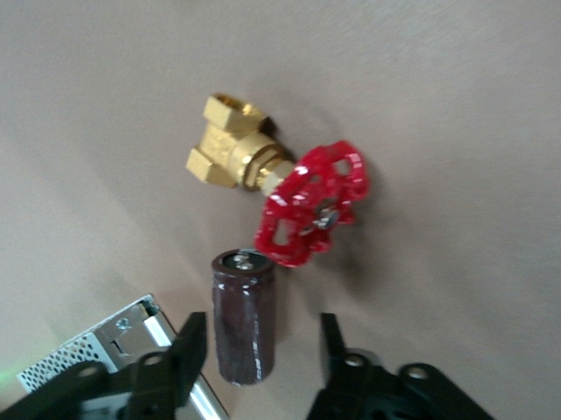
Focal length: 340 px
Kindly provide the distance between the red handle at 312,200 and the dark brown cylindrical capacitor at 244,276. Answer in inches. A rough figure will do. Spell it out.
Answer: two inches
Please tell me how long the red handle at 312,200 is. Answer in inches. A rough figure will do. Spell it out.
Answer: two inches
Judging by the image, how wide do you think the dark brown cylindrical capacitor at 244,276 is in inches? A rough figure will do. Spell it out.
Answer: one inch
